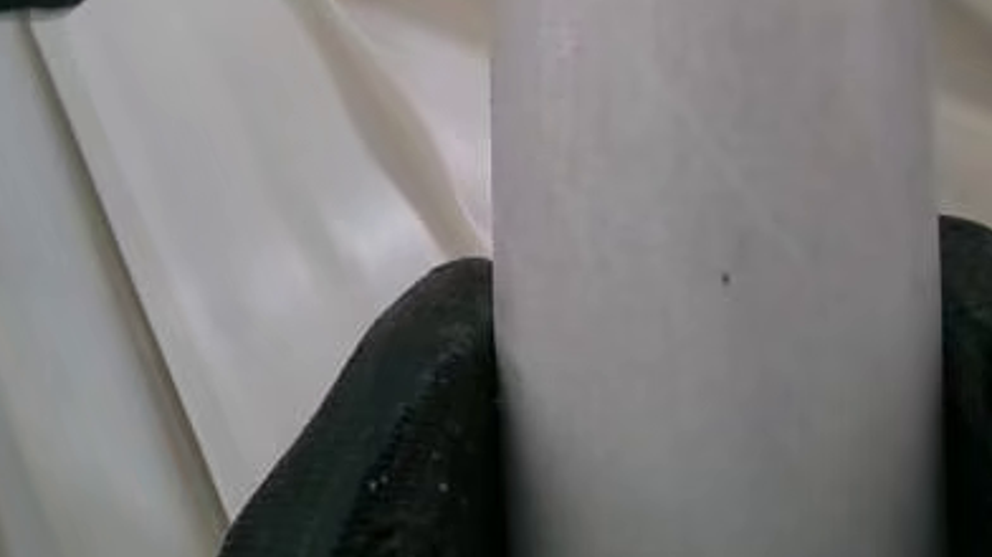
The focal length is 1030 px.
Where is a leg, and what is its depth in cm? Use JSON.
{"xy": [709, 153], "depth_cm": 6.8}
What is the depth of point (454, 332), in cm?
7.5
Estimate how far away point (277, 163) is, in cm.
23.7
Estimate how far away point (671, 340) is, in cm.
6.7
